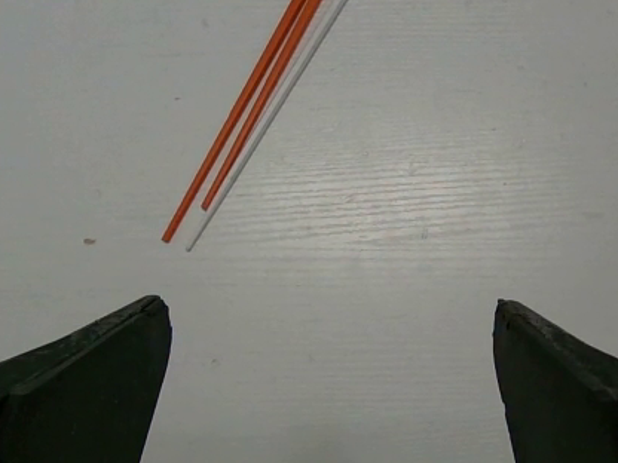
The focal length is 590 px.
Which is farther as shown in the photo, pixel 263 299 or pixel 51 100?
pixel 51 100

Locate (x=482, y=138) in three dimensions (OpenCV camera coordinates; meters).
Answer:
(0.106, -0.057, 0.351)

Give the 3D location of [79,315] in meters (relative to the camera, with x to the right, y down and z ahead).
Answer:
(-0.134, 0.050, 0.351)

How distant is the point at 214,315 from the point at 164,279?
0.037 meters

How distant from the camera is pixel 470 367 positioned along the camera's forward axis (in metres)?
0.329

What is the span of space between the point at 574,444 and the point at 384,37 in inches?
12.47

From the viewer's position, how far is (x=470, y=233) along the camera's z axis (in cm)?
34.2

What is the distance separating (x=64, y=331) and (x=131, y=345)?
249 mm

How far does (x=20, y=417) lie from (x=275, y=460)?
265 millimetres

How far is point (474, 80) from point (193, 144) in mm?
177

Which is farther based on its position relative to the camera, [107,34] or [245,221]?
[107,34]

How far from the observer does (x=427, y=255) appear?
34.1 centimetres

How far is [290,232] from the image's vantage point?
13.77 inches

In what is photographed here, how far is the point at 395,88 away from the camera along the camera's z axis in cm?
36.0

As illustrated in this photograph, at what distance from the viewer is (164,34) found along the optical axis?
37.7 cm

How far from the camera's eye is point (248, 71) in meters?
0.368

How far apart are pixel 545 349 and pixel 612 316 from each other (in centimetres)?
26.1

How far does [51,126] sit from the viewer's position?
37.2 centimetres

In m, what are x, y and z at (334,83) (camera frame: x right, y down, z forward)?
(0.017, -0.091, 0.363)

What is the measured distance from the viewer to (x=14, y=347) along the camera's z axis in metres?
0.350
